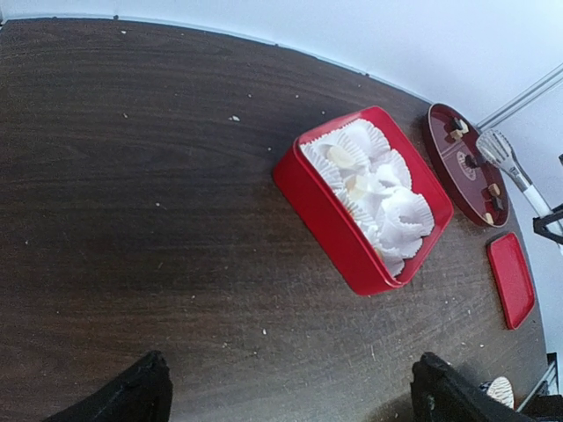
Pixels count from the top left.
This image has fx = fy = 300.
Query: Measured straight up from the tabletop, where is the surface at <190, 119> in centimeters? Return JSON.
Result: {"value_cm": 0.0}
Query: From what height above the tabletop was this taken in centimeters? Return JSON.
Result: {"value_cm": 25.8}
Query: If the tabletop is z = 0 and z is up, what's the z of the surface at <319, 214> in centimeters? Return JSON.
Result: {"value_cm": 3.0}
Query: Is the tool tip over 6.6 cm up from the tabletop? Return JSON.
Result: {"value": true}
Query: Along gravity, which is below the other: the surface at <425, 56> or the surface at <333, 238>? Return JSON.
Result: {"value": "surface at <333, 238>"}
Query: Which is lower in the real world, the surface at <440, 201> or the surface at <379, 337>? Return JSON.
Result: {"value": "surface at <379, 337>"}
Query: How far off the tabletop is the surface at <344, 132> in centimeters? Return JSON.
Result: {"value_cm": 2.5}
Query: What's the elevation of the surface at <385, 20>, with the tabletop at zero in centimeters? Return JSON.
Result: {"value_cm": 10.7}
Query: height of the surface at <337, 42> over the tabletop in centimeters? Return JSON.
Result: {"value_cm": 2.5}
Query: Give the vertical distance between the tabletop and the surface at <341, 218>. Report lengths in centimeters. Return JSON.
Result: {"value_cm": 5.2}
